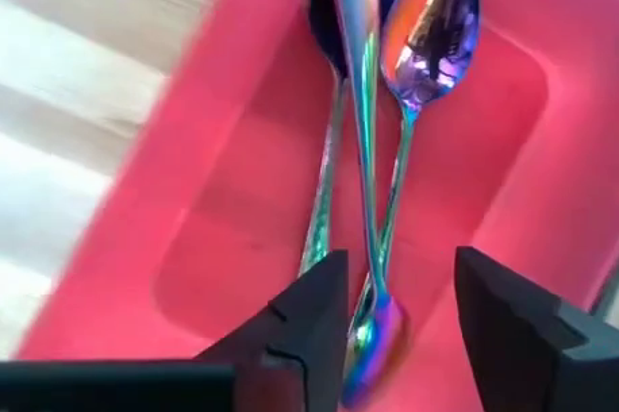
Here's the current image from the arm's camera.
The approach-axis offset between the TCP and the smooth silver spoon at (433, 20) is 2.7 inches.
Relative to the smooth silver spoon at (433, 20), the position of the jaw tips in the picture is lower.
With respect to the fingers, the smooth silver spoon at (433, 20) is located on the right.
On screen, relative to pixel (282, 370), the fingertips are higher.
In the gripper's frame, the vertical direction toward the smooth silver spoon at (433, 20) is up.
